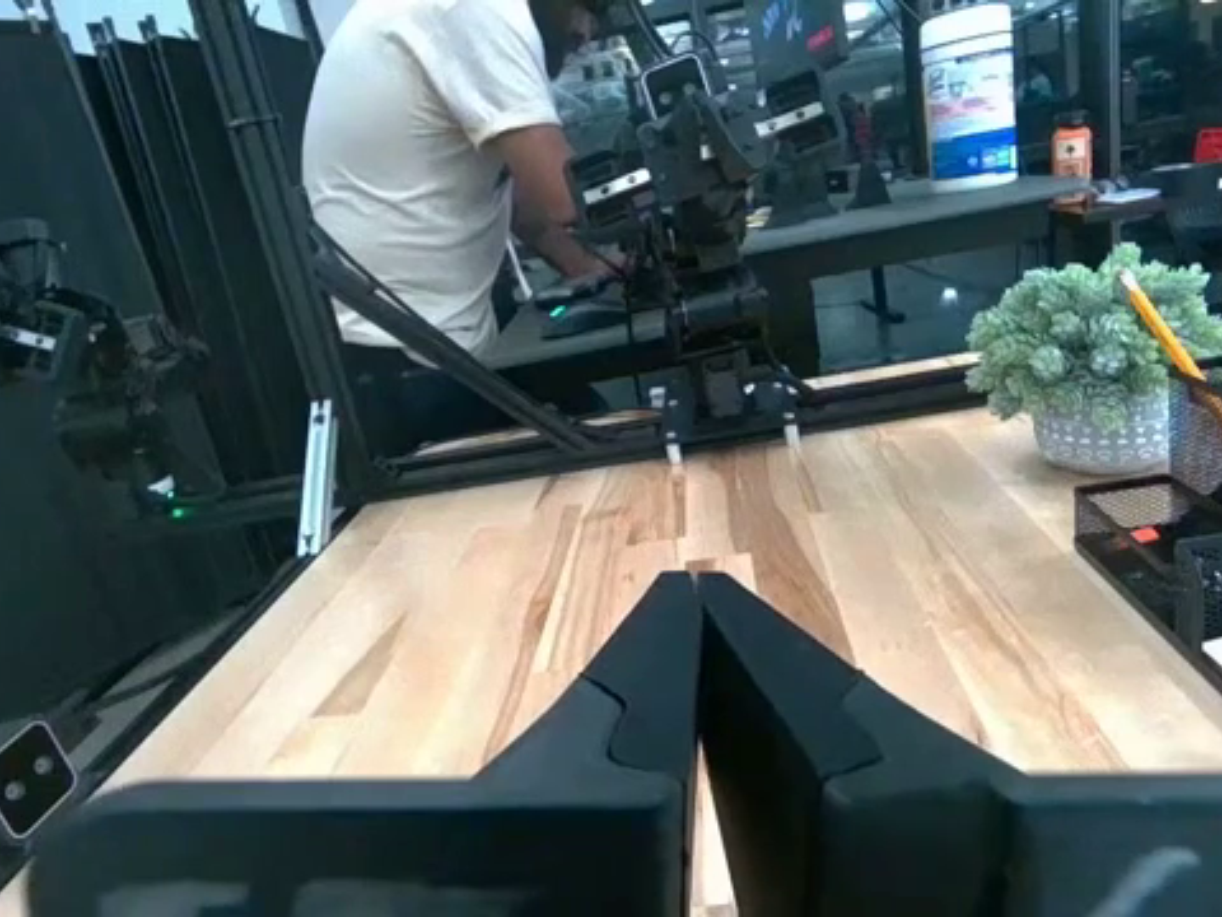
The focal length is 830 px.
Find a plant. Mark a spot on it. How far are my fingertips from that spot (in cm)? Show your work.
Where the fingertips would meet: at (705, 603), depth: about 10.9 cm
Plant: at (1073, 357), depth: about 50.3 cm
Forward = object depth - fingertip depth = 50.3 - 10.9 = 39.4 cm
Right of the fingertips: about 26.3 cm
Down from the fingertips: about -8.2 cm
Total distance = sqrt(forward^2 + right^2 + down^2) = sqrt(39.4^2 + 26.3^2 + (-8.2)^2) = 48.1 cm
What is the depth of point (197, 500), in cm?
84.8
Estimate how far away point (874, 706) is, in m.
0.07
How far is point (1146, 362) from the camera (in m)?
0.48
